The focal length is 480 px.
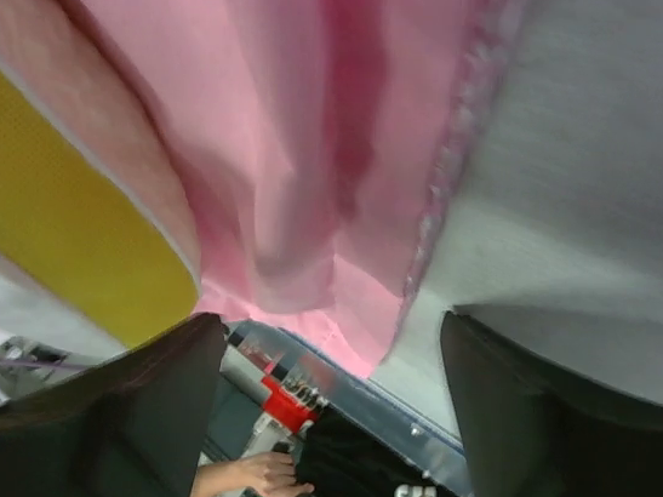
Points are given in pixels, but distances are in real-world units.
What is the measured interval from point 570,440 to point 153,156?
136mm

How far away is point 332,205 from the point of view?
0.14 meters

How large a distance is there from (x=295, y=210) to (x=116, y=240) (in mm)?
61

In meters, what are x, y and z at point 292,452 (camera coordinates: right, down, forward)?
(-0.094, 0.497, 1.150)

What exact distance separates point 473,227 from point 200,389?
0.260 ft

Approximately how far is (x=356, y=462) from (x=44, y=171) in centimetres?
107.5

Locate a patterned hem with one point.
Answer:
(463, 126)

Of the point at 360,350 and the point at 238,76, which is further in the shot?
the point at 360,350

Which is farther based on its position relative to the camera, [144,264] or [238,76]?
[144,264]

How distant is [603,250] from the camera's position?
0.08m

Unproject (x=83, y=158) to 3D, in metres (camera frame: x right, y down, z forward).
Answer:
(-0.068, -0.025, 0.131)

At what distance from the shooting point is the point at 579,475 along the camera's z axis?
0.07 metres

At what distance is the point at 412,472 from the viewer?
101.7 centimetres

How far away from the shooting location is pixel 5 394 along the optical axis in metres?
0.90

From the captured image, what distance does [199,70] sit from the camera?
11.4cm

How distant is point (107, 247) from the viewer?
0.496ft

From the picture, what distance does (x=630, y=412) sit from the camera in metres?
0.07

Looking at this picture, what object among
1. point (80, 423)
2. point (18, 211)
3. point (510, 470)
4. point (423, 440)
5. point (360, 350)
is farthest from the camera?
point (423, 440)
